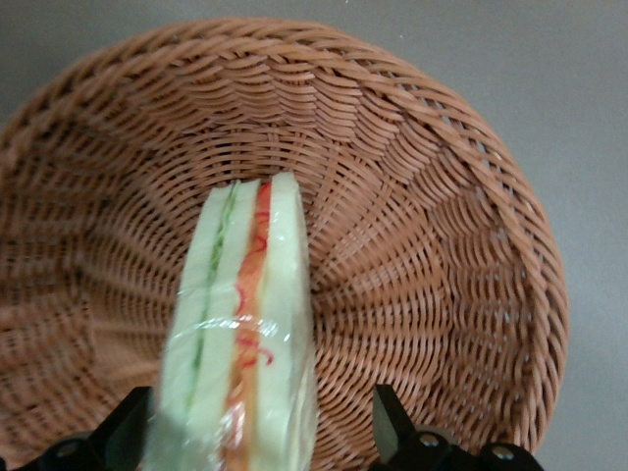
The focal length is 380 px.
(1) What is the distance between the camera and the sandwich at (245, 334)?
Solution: Around 13.8 centimetres.
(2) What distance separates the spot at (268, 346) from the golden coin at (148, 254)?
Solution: I can't find the golden coin in this picture.
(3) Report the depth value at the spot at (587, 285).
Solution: Around 22.2 centimetres.
